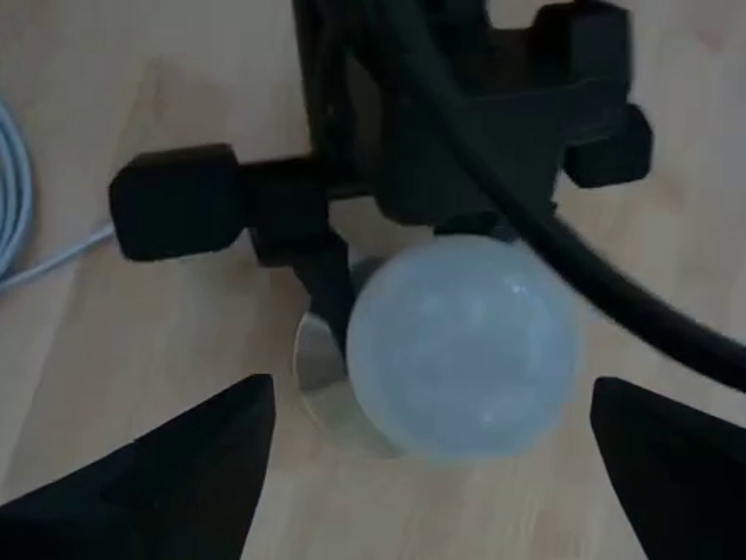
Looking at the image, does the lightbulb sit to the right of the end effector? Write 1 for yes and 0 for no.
1
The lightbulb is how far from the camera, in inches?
About 5.4 inches
